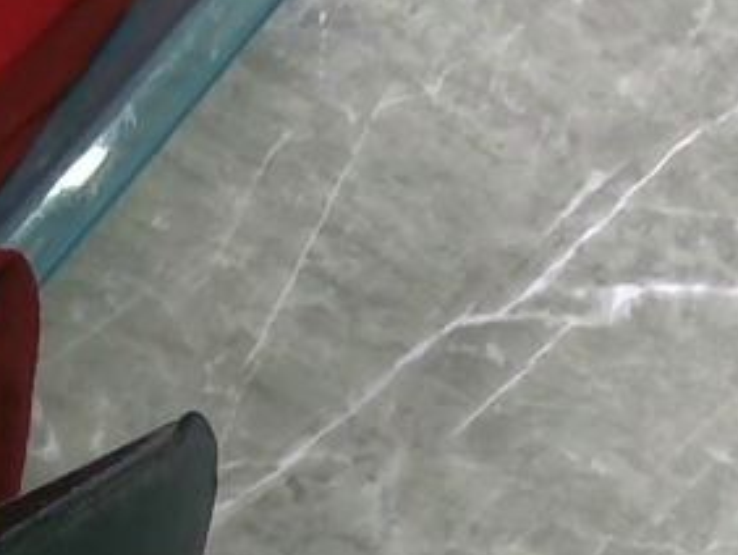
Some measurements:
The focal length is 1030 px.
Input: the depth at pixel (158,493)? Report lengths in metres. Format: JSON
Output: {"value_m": 0.134}
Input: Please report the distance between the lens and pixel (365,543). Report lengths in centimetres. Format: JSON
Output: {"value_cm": 32.6}
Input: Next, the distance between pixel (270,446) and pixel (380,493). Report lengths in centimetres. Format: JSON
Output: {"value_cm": 3.9}
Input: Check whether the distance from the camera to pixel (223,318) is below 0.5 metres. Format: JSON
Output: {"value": true}
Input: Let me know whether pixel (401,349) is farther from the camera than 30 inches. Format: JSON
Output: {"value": false}
